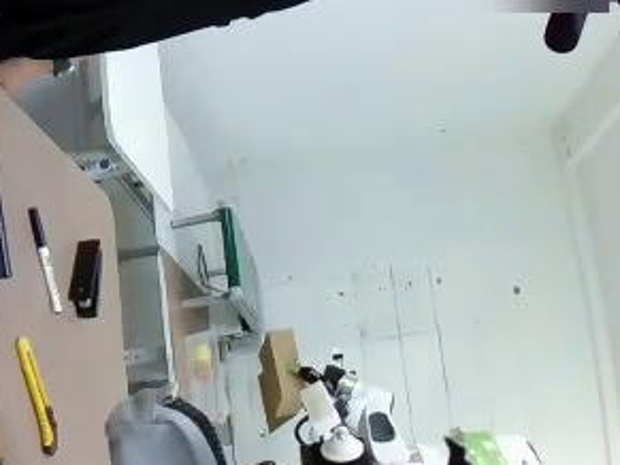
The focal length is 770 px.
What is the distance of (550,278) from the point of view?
343.0 centimetres

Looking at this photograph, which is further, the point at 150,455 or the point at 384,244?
the point at 384,244

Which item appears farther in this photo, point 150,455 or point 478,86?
point 478,86

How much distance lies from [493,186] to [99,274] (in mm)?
2780

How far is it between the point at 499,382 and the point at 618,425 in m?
0.57

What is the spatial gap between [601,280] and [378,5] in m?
1.57

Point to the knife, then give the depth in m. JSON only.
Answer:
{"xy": [35, 395], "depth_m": 0.825}

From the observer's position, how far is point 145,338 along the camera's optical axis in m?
2.02

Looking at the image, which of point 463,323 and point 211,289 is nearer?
point 211,289

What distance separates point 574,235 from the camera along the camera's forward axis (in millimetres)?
3502

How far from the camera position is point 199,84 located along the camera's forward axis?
310.5 centimetres

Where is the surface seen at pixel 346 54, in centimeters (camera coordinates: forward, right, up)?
(301.9, 15.4, 70.4)

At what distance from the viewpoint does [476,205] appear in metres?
3.56

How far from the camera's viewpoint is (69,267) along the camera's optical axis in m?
1.03

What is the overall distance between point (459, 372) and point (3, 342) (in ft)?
8.93

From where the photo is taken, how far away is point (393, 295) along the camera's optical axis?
3.40 meters

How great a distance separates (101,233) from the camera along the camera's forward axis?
1.21 metres

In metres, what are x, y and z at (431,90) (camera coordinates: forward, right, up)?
(3.298, 0.535, 0.611)
